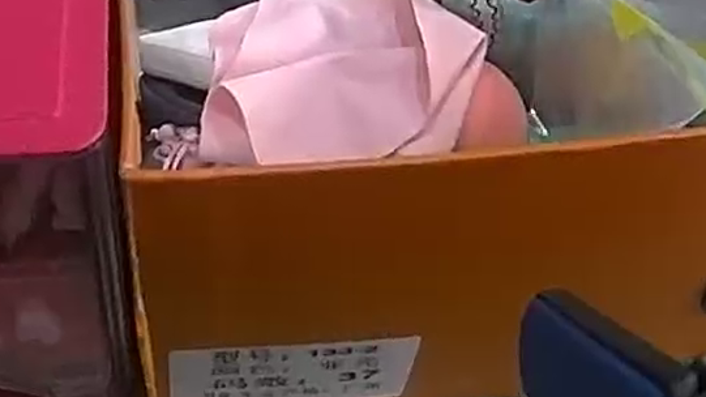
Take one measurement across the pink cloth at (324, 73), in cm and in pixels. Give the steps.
Actual size ≈ 7.9 cm
Endpoints: (214, 76), (480, 70)
Size in the image = √((480 − 214)² + (76 − 70)²) = 266 px
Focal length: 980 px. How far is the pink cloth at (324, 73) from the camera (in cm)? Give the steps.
Distance from the camera = focal length × actual size / size in the image = 980 × 7.9 / 266 = 29.1 cm
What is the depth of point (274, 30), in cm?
30.1
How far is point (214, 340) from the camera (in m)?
0.24
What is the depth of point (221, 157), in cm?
28.0
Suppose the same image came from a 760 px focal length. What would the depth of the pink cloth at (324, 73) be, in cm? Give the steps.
Distance from the camera = focal length × actual size / size in the image = 760 × 7.9 / 266 = 22.6 cm
